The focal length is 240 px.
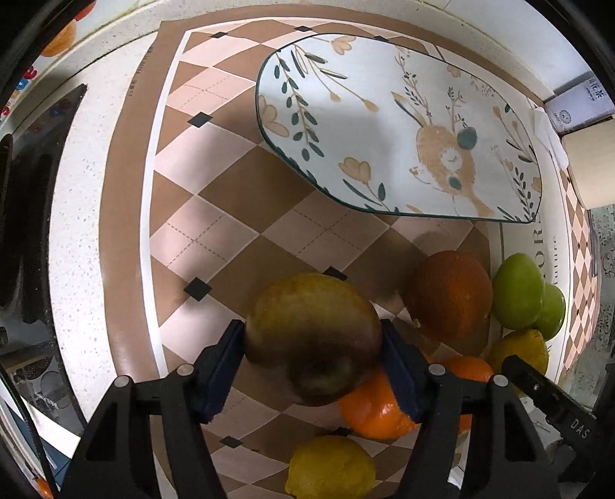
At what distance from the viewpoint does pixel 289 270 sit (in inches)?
5.51

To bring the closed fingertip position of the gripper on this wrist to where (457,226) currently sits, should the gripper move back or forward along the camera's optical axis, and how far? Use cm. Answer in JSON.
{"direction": "forward", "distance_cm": 2.5}

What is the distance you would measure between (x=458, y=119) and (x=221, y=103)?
0.661 feet

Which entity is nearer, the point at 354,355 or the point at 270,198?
the point at 354,355

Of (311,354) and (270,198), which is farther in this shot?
(270,198)

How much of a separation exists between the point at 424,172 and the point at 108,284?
24.2cm

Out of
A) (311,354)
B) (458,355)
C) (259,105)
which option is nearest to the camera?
(311,354)

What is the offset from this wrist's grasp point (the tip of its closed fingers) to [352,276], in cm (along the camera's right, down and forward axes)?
(2.7, -2.5, 1.4)

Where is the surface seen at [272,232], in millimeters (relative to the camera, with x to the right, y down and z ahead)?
(-22, -17, 139)

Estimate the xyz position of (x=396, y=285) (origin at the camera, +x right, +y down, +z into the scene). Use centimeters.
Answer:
(5.8, 1.6, 14.8)

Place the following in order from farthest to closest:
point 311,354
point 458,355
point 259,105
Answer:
point 458,355 → point 259,105 → point 311,354

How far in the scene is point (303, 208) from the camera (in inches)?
5.58

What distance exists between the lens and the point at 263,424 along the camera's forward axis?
0.135 m

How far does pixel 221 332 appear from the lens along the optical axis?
13.4 centimetres

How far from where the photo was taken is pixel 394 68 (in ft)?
0.463

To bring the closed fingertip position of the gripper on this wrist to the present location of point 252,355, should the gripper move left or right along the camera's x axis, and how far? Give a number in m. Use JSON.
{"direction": "left", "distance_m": 0.023}

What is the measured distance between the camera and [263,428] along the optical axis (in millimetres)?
135

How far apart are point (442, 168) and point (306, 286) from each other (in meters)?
0.139

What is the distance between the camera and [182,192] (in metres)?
0.133

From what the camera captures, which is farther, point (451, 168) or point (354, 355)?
point (451, 168)

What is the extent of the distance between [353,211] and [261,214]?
0.186 feet

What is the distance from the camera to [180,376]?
0.215ft

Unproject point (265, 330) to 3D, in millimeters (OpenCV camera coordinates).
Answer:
(-17, 27, 87)

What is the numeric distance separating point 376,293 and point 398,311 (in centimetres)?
2.1

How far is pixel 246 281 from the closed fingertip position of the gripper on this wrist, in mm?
43

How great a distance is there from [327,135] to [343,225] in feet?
0.196

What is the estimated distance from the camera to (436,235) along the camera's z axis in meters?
0.153
